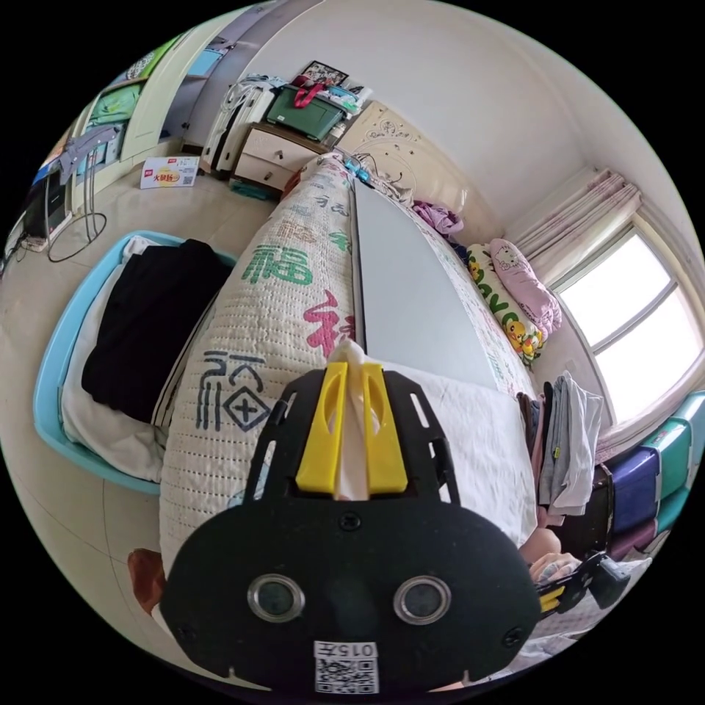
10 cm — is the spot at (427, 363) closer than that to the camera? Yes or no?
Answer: no
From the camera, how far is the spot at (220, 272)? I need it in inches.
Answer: 15.7 in
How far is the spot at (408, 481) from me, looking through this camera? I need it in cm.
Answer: 6.1 cm
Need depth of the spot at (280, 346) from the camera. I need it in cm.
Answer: 19.3 cm
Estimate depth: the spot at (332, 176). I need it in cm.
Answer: 68.7 cm
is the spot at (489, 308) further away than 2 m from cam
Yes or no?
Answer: no
